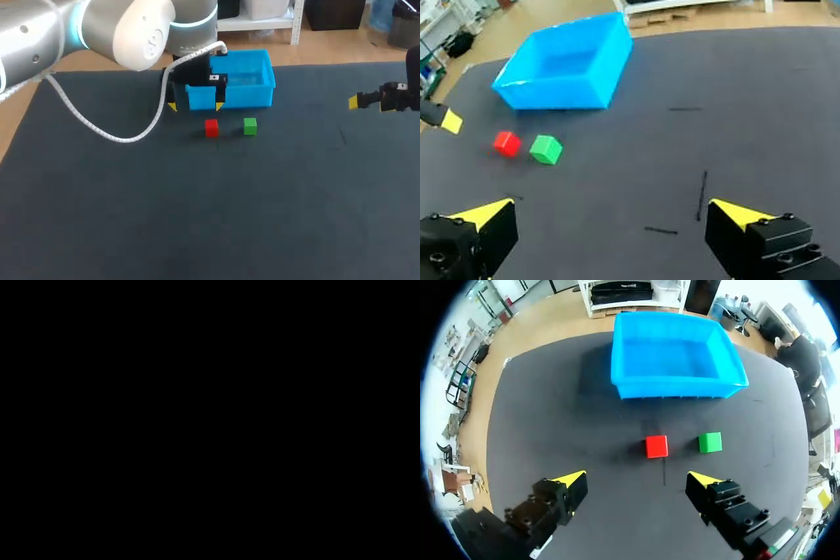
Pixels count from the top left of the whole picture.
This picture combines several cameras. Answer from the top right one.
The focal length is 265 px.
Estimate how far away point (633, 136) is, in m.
0.351
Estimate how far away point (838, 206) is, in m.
0.184
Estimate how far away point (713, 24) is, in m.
1.622
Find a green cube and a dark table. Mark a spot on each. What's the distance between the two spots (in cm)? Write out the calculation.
Green cube: pixel (545, 150), depth ≈ 35.8 cm
Dark table: pixel (797, 147), depth ≈ 24.5 cm
Gap across the image ≈ 30.2 cm
Depth gap = 35.8 - 24.5 = 11.3 cm
Distance = √(gap across the image² + depth gap²) = √(30.2² + 11.3²) = 32.2 cm
